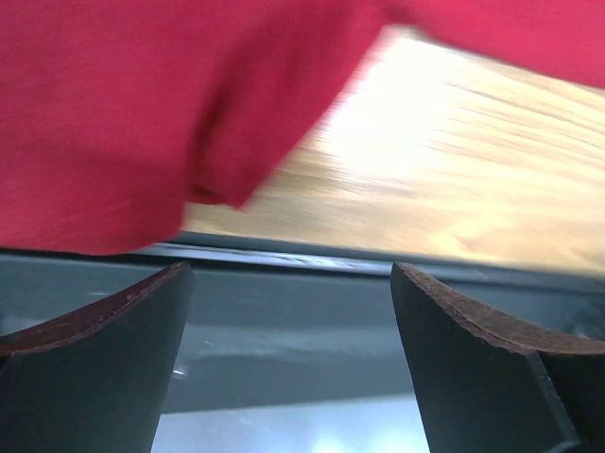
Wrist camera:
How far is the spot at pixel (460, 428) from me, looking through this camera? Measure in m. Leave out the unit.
0.087
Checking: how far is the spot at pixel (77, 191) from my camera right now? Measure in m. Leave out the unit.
0.138
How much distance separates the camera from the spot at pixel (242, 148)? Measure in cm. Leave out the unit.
14.2
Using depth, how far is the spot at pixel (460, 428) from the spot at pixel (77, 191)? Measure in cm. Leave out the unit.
14.6
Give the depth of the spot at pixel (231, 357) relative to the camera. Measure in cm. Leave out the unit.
22.6
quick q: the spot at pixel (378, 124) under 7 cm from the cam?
nope
